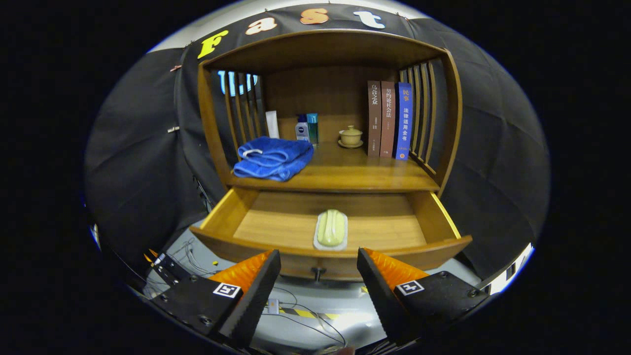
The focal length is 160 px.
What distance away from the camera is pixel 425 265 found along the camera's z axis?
21.4cm

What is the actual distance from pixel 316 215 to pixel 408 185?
9.70 inches

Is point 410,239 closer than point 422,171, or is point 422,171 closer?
point 410,239

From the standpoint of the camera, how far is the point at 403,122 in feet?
1.224

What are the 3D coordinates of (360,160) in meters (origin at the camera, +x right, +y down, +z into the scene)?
(0.115, -0.075, 0.446)

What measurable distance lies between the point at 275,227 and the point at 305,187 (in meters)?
0.151

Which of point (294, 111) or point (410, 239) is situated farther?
point (294, 111)

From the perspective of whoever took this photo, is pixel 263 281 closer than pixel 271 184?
Yes

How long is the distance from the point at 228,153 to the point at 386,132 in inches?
43.12

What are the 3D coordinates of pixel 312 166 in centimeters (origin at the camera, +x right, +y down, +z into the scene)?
(-1.8, -5.3, 43.2)

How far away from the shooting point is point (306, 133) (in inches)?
21.80

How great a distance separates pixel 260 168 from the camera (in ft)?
1.237

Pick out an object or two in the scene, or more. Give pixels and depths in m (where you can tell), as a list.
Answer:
- saucer (354, 146): 0.527 m
- white tube (272, 124): 0.529 m
- white dish (319, 246)
- folded blue towel (272, 158): 0.383 m

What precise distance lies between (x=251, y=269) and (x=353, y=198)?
1.310 ft

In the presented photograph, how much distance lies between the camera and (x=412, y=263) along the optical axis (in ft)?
0.678

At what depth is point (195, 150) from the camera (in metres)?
1.008

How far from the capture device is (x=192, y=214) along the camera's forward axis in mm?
1038

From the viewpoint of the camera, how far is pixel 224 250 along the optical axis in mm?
252
